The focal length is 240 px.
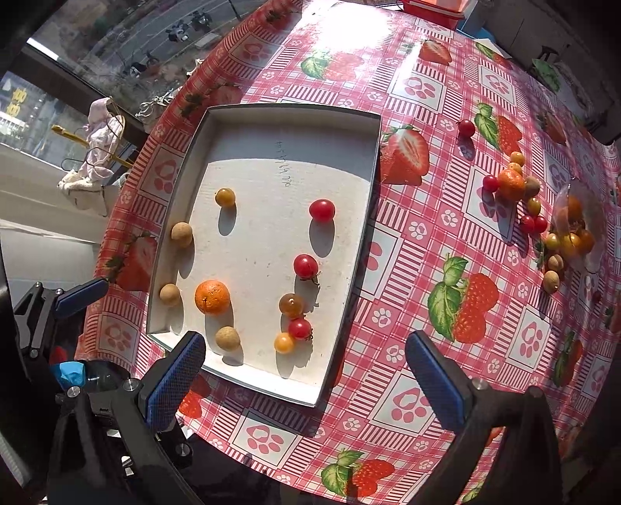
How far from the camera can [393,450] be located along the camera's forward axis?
0.678 feet

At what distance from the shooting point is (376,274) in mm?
227

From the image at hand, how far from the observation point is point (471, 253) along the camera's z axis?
20.9 centimetres

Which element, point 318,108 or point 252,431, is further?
point 252,431

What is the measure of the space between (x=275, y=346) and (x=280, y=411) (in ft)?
0.289

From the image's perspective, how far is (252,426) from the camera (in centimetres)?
23.8

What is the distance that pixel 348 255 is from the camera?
0.753 ft

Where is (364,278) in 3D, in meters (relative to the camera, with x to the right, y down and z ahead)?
(0.058, 0.013, 0.229)

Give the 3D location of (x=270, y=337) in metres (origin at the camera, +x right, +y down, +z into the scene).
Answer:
(-0.036, 0.074, 0.238)

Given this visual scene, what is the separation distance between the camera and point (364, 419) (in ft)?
0.712

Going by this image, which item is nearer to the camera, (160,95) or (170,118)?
(170,118)

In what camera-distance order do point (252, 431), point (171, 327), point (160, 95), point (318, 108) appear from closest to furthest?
point (318, 108) < point (252, 431) < point (171, 327) < point (160, 95)

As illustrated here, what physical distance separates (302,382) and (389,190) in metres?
0.221

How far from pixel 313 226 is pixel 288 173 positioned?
2.56 inches

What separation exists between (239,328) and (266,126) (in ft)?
0.774

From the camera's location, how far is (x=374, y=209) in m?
0.229

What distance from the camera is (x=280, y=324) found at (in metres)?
0.237

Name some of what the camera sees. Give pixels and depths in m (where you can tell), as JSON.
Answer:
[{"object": "table", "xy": [427, 272], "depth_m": 0.218}, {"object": "round fruit", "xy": [510, 185]}]
